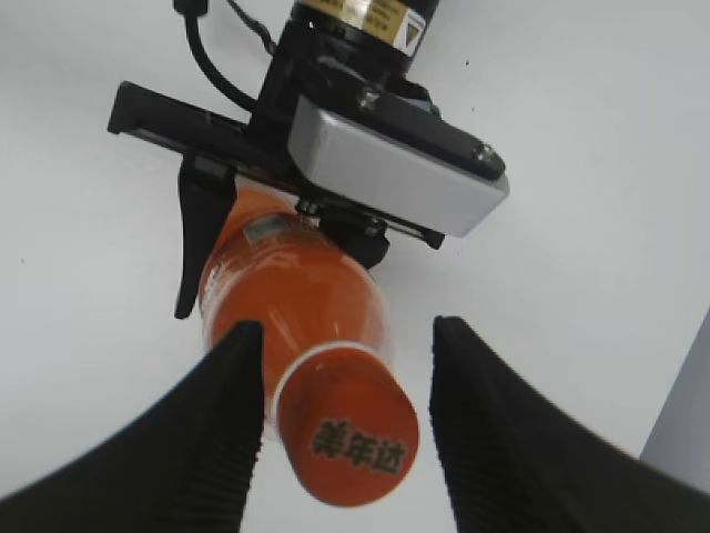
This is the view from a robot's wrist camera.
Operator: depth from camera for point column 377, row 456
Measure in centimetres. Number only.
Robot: 10.5
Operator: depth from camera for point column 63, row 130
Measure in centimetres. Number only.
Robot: 30.3
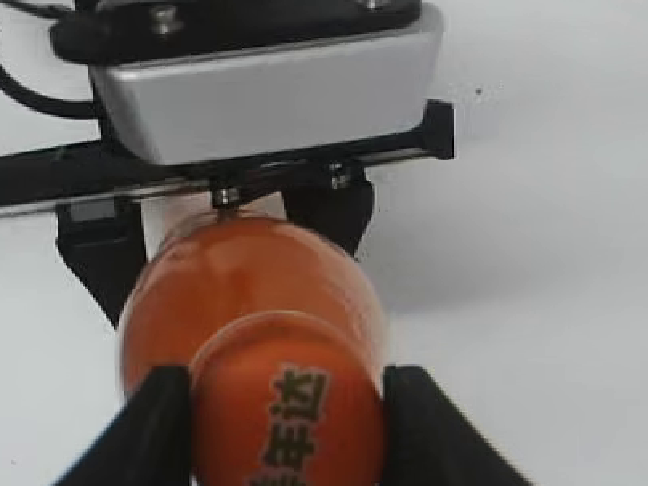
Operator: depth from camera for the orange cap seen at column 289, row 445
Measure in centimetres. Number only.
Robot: 10.6
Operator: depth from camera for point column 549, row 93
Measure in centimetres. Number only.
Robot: 36.9
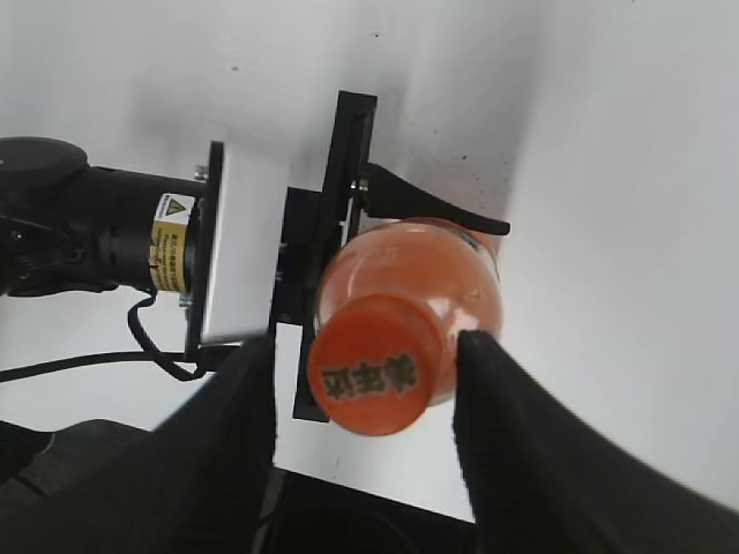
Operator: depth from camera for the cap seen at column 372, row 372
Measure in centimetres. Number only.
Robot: 11.9
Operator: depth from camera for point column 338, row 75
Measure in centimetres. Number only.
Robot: 36.5
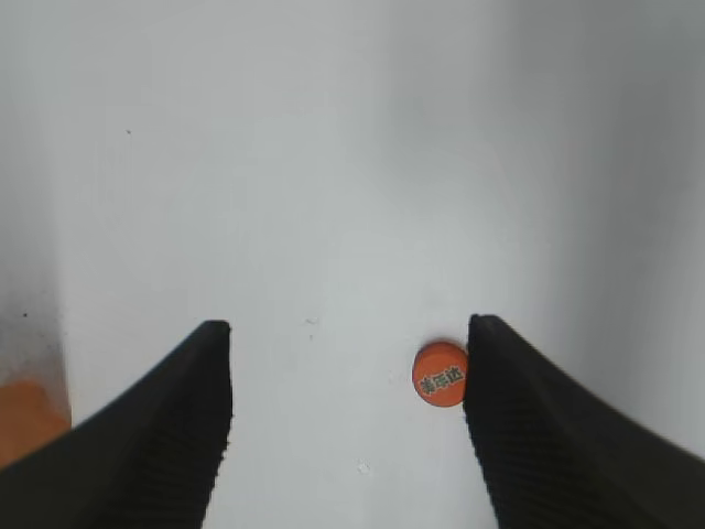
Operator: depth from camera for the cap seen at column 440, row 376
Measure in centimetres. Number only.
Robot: 27.2
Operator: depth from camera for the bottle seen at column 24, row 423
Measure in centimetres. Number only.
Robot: 31.2
